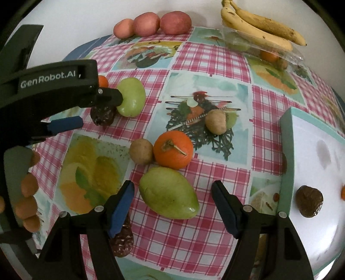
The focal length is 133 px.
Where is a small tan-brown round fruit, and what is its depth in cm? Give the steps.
Position in the image: (141, 151)
Endpoints: (140, 138), (141, 165)
Apparent size = sqrt((141 - 140)**2 + (165 - 138)**2) = 27 px
True size ~ 2.5 cm
Distance from the camera = focal length * true size / apparent size = 133 * 2.5 / 27 = 12.3 cm
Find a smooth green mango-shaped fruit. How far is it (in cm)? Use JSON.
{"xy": [168, 193], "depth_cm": 9.1}
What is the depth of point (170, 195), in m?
0.09
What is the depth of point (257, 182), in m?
0.11
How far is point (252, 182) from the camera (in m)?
0.12
